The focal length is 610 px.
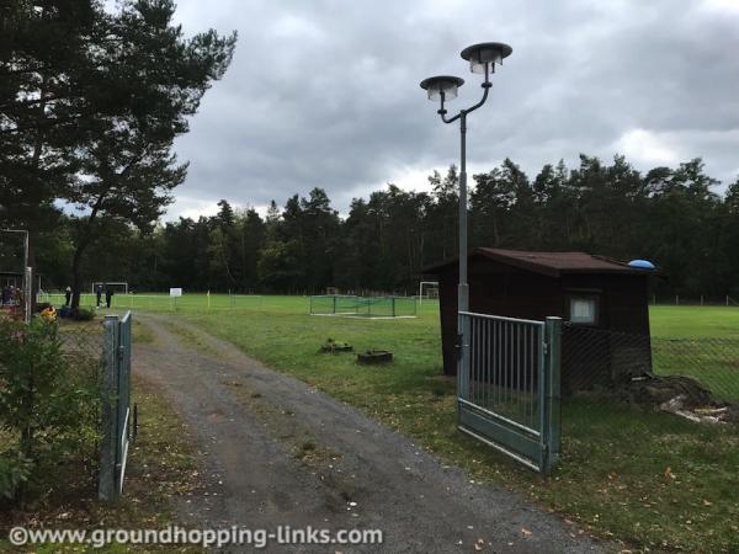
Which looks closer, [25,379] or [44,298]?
[25,379]

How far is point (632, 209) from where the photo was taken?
78.4 m

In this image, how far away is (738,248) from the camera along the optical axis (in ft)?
227

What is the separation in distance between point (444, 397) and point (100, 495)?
6314 millimetres

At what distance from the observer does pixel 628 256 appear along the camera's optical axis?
2958 inches

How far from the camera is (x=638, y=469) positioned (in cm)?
639

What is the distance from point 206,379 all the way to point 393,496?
24.3ft

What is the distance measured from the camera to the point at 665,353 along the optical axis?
16.0 meters

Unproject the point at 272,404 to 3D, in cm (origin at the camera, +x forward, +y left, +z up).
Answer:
(977, 155, -204)

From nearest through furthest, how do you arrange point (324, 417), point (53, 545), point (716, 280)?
1. point (53, 545)
2. point (324, 417)
3. point (716, 280)

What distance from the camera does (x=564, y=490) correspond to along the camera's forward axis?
578 centimetres

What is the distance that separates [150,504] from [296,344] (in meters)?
13.1

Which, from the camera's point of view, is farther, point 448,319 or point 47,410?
point 448,319

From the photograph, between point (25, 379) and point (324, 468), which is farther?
point (324, 468)

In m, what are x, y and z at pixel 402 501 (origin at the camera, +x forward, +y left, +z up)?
(5.48, -0.29, -2.02)

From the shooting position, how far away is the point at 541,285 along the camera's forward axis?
1054cm

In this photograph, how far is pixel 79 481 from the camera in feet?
18.1

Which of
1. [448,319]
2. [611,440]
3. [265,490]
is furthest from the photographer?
[448,319]

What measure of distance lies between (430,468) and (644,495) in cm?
208

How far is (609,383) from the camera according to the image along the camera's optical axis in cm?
1015

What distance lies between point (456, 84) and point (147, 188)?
71.4ft

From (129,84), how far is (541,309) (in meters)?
9.09

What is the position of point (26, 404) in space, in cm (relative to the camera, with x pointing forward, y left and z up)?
(477, 268, -100)
